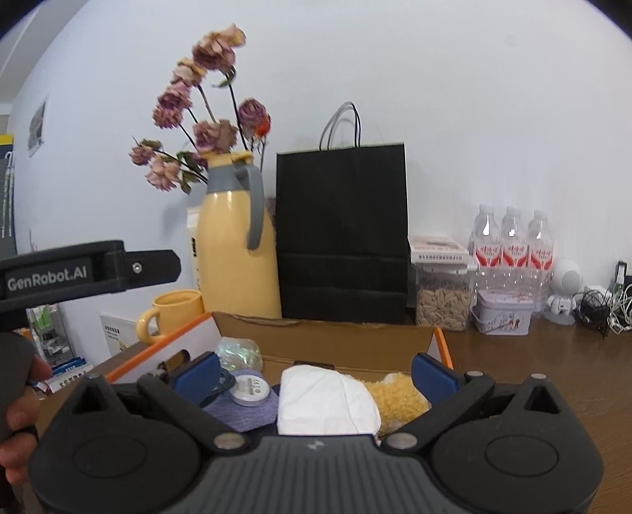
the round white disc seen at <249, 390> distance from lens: 272 millimeters
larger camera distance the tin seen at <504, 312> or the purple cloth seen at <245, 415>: the tin
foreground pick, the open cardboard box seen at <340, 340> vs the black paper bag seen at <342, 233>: the open cardboard box
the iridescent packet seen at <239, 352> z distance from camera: 344 millimeters
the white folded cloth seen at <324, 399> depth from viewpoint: 226 millimeters
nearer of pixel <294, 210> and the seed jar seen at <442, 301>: the seed jar seen at <442, 301>
